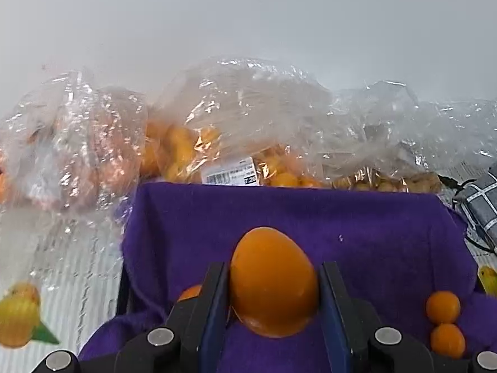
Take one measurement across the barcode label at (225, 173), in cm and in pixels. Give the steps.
True size ≈ 5.5 cm
Endpoints: (201, 175), (255, 171)
Apparent size = sqrt((255 - 201)^2 + (175 - 171)^2) = 54 px
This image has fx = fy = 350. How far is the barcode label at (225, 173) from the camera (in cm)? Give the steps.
Distance from the camera = focal length * true size / apparent size = 350 * 5.5 / 54 = 35.6 cm
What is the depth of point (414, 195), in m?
0.367
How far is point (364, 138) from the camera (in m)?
0.378
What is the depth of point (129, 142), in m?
0.322
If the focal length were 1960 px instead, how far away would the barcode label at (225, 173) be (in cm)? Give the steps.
Distance from the camera = focal length * true size / apparent size = 1960 * 5.5 / 54 = 199.6 cm
